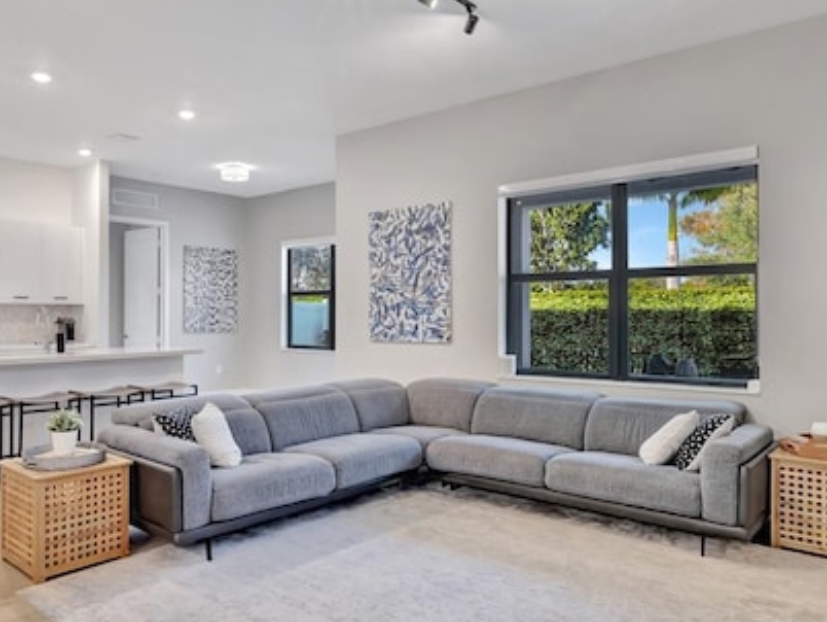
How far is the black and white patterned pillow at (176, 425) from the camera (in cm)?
396.8
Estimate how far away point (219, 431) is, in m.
3.91
